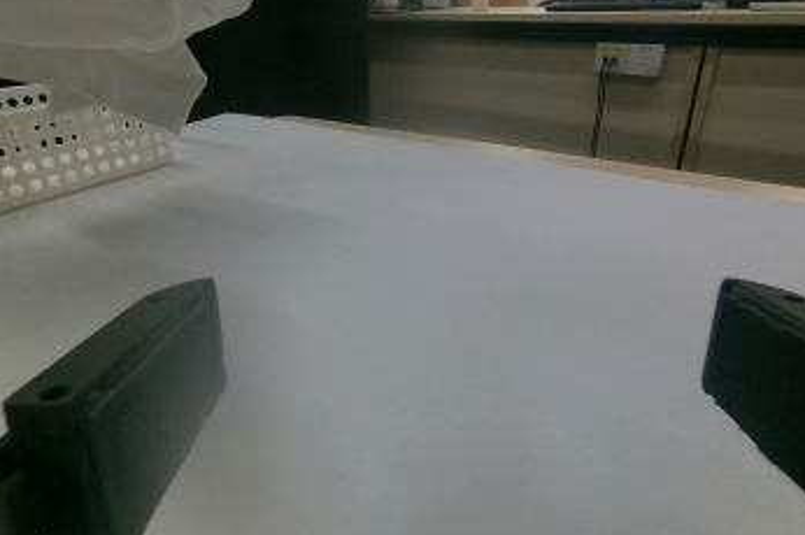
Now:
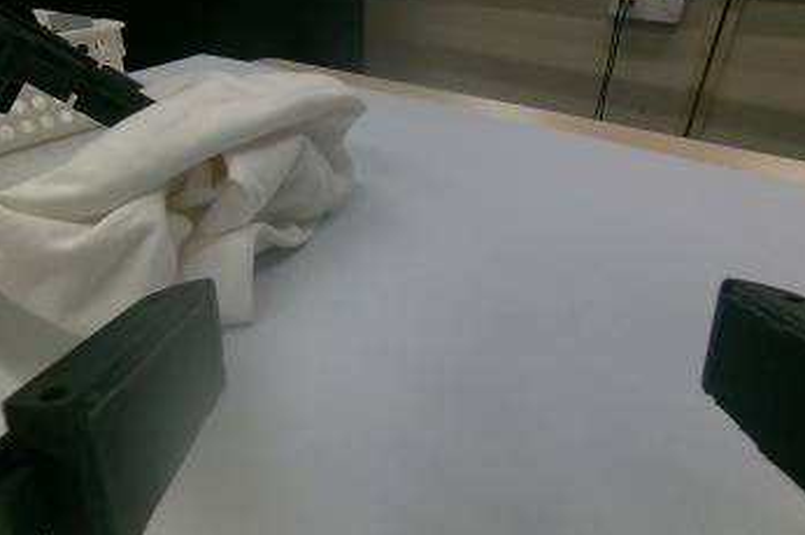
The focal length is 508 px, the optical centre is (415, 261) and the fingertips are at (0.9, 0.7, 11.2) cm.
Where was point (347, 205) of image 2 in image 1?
[359, 225]
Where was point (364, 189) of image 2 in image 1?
[373, 212]
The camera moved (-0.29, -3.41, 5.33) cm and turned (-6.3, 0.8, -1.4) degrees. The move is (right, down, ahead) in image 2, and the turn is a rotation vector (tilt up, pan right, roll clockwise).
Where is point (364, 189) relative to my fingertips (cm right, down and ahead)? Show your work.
Same point in image 1: (373, 212)
Lens distortion: small
Corrected for the turn = (373, 212) rotated by (6.3, -0.8, 1.4) degrees = (367, 154)
Parallax in y = 154 - 189 = -35 px
Pixels from centre = 154 - 261 = -107 px
Depth = (focal length * move down - pixels from centre * move ahead) / parallax = (508 * (-3.41) - (-107) * 5.33) / (-35) = (-1732.28 - (-570.31)) / (-35) = -1161.97 / (-35) = 33.2 cm
Right of the camera = (x - centre x) * depth / focal length = (364 - 415) * 33.2 / 508 = -3.3 cm
Down from the camera = (y - centre y) * depth / focal length = (189 - 261) * 33.2 / 508 = -4.7 cm
Offset = (right, down, depth) - fingertips = (-3.3, -4.7, 33.2) - (0.9, 0.7, 11.2) = (-4.2, -5.4, 22.0) cm
If I closed now, would that point be between the fingertips? no
